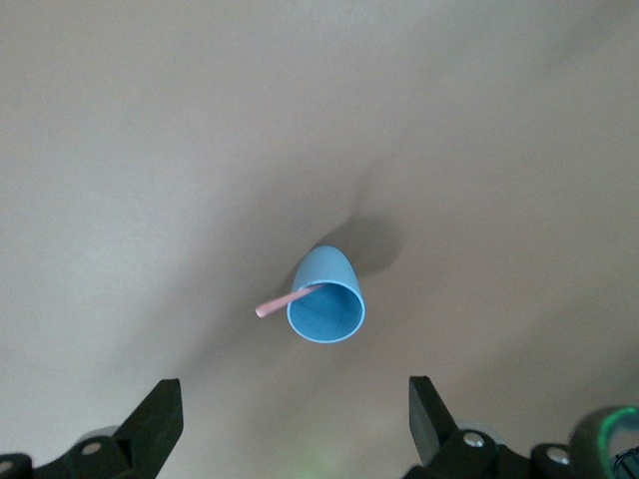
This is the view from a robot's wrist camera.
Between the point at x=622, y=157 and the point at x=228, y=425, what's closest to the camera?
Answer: point at x=622, y=157
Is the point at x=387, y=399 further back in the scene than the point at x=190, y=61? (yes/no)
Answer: Yes
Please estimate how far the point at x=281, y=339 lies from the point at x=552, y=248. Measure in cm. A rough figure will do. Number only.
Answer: 37
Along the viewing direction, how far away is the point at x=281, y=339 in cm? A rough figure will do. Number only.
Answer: 53
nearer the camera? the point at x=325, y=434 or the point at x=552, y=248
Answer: point at x=552, y=248
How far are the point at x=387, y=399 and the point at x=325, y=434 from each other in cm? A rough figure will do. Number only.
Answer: 12
